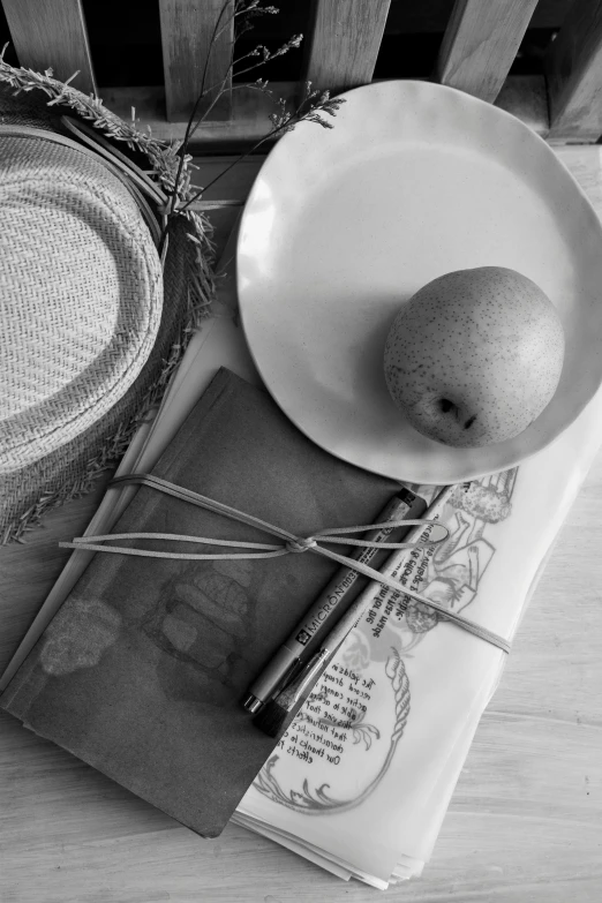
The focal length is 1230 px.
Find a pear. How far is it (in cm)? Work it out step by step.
Location: (474, 356)
Endpoints: (412, 423), (539, 287)
Apparent size = √((539 - 412)² + (423 - 287)²) = 186 px
Actual size ≈ 8.5 cm
Distance = focal length · actual size / apparent size = 1230 · 8.5 / 186 = 56.2 cm
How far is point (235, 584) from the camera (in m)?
0.609
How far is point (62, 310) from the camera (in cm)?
52.6
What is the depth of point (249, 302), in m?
0.610
